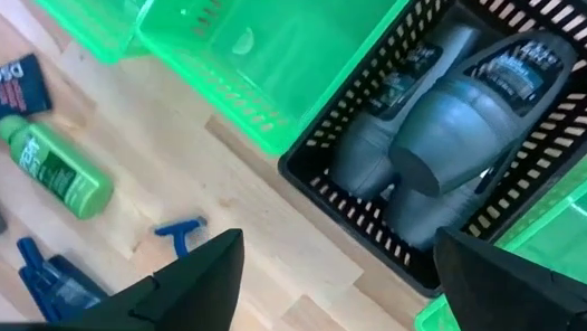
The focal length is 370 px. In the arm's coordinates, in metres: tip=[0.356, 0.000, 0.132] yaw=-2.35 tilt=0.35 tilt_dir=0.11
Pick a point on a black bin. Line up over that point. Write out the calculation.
Black bin: pixel (337, 188)
Spot straight below the gripper: (381, 193)
Error right in the image ≈ -0.025 m
Error up in the image ≈ 0.002 m
Image right, in the arm's axes = (cos(yaw), sin(yaw)) = (cos(-2.35), sin(-2.35)) = (-0.703, -0.711)
Image up, in the arm's axes = (-sin(yaw), cos(yaw)) = (0.711, -0.703)
Move = error right * image right + error up * image up = -0.025 * (-0.703, -0.711) + 0.002 * (0.711, -0.703) = (0.019, 0.016) m
Target = tip + move = (0.356, 0.000) + (0.019, 0.016) = (0.375, 0.016) m
Distance to move = sqrt(0.019^2 + 0.016^2) = 0.025 m
Lined up before moving (within 0.02 m)? 0.025 >= 0.02, so no
